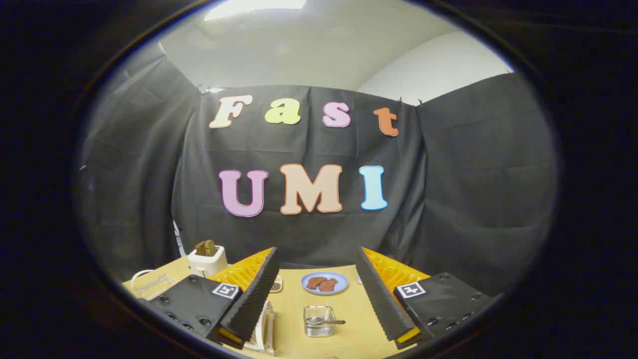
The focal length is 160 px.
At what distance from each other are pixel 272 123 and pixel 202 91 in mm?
886

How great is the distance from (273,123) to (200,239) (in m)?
0.940

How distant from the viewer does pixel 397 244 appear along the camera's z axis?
3.019ft

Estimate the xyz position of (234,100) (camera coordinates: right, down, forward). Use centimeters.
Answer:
(-62.5, -69.9, 89.6)

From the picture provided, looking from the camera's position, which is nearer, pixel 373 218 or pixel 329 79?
pixel 373 218

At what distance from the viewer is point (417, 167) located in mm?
1020

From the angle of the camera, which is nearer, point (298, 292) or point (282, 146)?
point (298, 292)

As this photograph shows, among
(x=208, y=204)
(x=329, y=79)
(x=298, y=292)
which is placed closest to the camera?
(x=298, y=292)

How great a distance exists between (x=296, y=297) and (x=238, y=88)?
1525 millimetres

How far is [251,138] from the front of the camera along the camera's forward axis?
0.880 m

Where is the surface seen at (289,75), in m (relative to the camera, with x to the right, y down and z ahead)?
(-0.440, -1.725, 1.703)

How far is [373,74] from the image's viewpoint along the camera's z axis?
1.757 meters

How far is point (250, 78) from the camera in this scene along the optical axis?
5.131 ft

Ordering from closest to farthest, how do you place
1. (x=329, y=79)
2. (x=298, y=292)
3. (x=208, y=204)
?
(x=298, y=292) < (x=208, y=204) < (x=329, y=79)

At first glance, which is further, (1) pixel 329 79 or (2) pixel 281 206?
(1) pixel 329 79

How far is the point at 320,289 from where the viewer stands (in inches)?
21.05

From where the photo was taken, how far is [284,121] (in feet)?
3.042

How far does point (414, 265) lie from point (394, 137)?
108.4cm

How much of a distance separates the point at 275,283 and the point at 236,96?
1.351 meters

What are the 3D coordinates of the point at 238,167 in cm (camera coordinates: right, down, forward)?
(-47.5, -11.9, 84.5)

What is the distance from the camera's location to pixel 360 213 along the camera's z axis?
915mm

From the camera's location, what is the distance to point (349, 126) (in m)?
0.993

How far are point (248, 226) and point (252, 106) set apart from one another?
2.876ft
